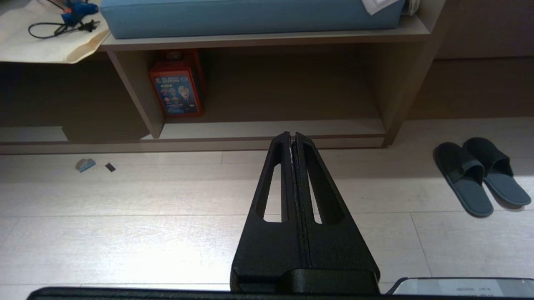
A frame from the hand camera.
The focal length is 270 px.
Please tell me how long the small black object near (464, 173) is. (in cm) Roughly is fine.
26 cm.

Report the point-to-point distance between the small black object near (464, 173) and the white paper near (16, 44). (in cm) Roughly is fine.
128 cm.

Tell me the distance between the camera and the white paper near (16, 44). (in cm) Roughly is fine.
65 cm.

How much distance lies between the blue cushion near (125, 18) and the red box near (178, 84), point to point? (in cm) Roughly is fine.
28 cm.

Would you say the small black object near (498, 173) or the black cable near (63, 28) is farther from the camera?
The small black object.

